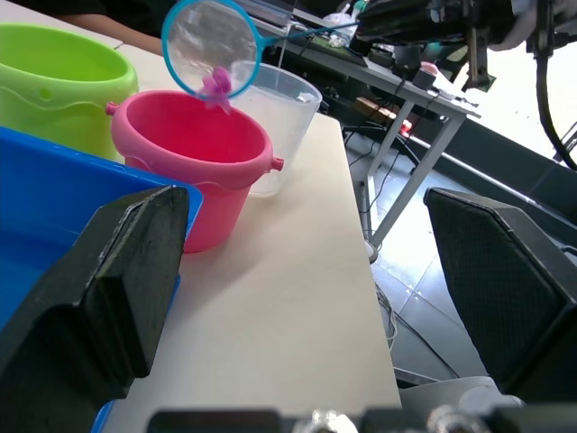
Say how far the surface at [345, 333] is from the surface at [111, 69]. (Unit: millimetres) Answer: I get 279 mm.
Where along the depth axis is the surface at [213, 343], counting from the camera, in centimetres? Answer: Roughly 22.2 cm.
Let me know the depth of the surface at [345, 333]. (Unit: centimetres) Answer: Maybe 26.3 cm.
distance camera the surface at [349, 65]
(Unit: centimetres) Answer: Looks like 101.2 cm.
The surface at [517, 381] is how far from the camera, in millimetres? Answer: 66 mm.
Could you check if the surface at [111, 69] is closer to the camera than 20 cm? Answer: No.
